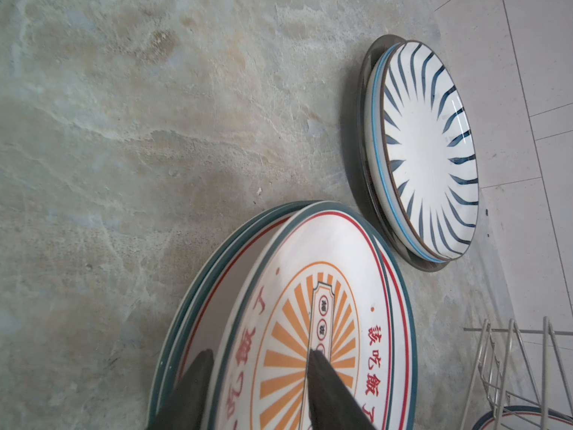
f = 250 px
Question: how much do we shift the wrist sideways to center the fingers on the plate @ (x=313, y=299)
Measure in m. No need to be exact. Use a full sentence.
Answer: The sideways correction needed to align the end effector with the plate @ (x=313, y=299) is 0.03 metres right.

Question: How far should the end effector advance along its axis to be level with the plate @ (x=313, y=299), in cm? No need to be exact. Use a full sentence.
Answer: The axial distance from the jaws to the plate @ (x=313, y=299) is 5 centimetres.

